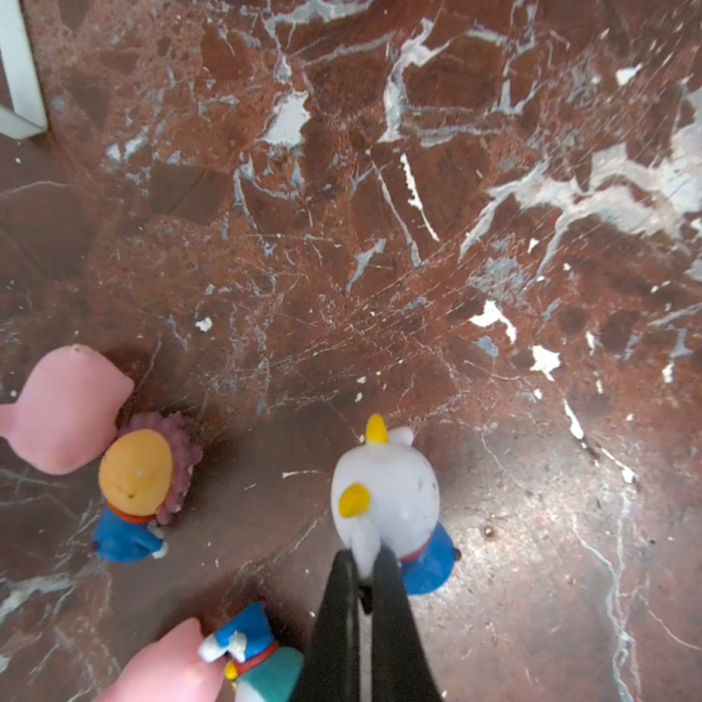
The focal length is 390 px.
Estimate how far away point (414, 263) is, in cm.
14.4
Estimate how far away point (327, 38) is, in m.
0.145
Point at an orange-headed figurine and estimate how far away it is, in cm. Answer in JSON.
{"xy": [139, 479], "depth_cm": 13.0}
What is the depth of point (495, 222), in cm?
14.1
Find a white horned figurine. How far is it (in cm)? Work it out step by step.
Pixel: (382, 485)
Endpoints: (334, 524), (439, 492)
Span in the image = sqrt((439 - 334)^2 + (524 - 492)^2) = 110 px
Actual span: about 2.8 cm
Distance = focal length * actual span / span in the image = 390 * 2.8 / 110 = 9.9 cm
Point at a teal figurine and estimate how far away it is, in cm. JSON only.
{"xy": [261, 660], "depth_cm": 13.5}
